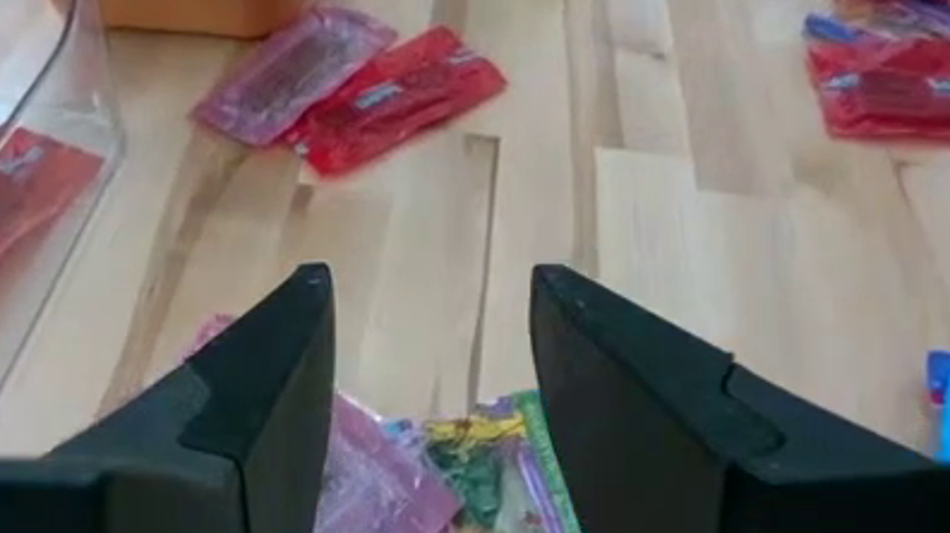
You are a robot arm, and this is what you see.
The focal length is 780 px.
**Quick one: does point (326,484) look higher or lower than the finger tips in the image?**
lower

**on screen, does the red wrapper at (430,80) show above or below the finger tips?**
above

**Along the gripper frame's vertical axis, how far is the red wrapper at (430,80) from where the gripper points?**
down 0.038 m

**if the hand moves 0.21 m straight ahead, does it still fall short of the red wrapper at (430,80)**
yes

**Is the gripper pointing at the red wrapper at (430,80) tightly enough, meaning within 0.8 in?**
no

